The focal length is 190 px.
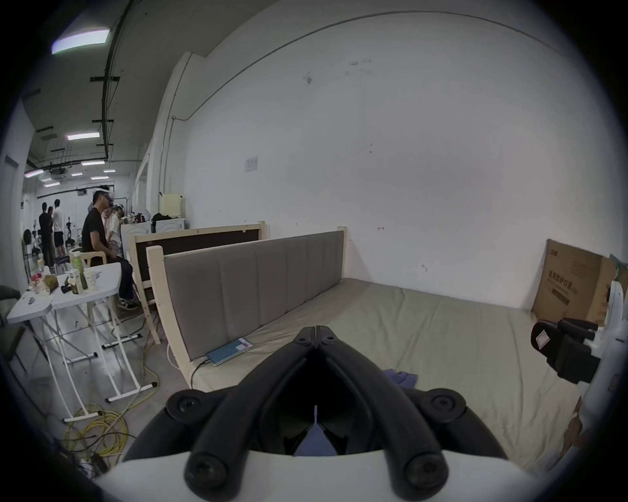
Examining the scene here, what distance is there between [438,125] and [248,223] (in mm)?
1957

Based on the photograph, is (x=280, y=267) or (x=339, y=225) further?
(x=339, y=225)

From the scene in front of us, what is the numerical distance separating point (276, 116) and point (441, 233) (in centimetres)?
179.1

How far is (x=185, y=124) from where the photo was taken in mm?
2865

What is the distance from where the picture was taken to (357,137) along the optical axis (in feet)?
3.863

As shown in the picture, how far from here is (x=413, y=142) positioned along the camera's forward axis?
0.980 m

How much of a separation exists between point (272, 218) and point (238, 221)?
23.02 inches

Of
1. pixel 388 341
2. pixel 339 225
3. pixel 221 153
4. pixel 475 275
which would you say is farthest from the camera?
pixel 221 153

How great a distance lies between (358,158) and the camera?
3.967 ft

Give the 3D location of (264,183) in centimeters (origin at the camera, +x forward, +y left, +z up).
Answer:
(172.7, 49.0, 67.5)

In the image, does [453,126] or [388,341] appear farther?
[453,126]

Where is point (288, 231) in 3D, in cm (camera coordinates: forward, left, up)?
(164.5, 22.6, 18.5)

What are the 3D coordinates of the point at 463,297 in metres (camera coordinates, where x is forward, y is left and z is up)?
(0.946, -0.987, -0.302)

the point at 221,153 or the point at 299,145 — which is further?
the point at 221,153

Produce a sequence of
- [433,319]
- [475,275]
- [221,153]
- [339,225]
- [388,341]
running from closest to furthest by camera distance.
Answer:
1. [388,341]
2. [433,319]
3. [475,275]
4. [339,225]
5. [221,153]

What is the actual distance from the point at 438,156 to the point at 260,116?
1.806 metres

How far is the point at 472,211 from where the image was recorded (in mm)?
858

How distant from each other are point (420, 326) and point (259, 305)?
2.322 ft

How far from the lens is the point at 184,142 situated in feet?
9.426

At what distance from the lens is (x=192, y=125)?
2655mm

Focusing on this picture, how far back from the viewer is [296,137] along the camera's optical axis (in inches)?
57.13

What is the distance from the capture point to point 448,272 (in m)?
0.998

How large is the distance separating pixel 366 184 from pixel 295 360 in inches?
51.46
